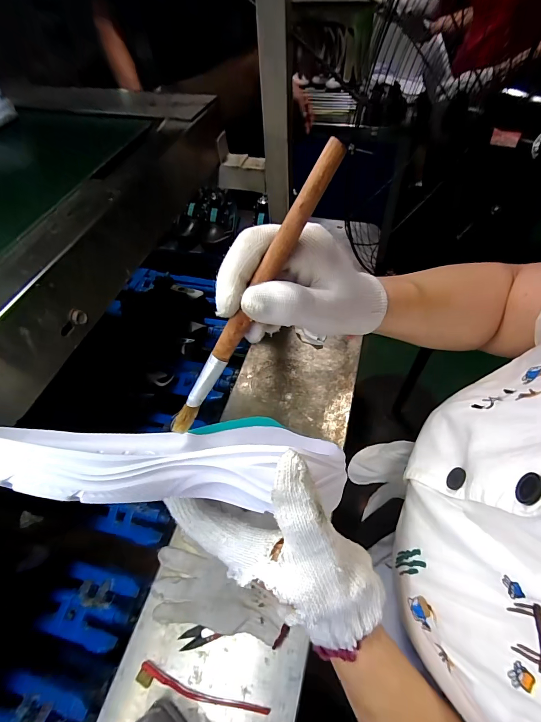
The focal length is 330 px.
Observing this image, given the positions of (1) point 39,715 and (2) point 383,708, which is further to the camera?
(1) point 39,715

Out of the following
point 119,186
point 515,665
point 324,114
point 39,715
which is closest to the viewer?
point 515,665

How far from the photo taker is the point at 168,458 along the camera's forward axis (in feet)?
0.585

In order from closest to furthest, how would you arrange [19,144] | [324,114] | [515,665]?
[515,665] → [19,144] → [324,114]

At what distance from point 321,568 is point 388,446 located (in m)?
0.318

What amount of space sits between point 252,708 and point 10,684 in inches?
13.71

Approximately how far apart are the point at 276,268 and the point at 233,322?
3.9cm

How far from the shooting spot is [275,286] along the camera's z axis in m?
0.179

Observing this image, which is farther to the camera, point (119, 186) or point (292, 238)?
point (119, 186)

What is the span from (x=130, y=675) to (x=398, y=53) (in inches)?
87.73

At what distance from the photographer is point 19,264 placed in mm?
307

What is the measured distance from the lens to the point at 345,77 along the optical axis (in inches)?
69.72

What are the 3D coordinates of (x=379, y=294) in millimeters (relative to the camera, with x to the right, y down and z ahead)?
(80, -47, 240)

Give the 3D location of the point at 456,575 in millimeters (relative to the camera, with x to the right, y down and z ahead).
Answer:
(118, 136, 194)

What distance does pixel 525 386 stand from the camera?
0.237 meters

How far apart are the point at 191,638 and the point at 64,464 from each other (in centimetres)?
42.2

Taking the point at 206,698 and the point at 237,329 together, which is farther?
the point at 206,698

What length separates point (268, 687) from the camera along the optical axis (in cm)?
39.1

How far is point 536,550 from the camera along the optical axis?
15.9 centimetres

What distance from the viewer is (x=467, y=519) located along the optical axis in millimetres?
205

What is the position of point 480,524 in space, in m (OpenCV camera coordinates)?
(0.132, 0.103, 0.194)

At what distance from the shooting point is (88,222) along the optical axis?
342 mm

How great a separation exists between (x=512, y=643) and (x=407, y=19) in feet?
5.301
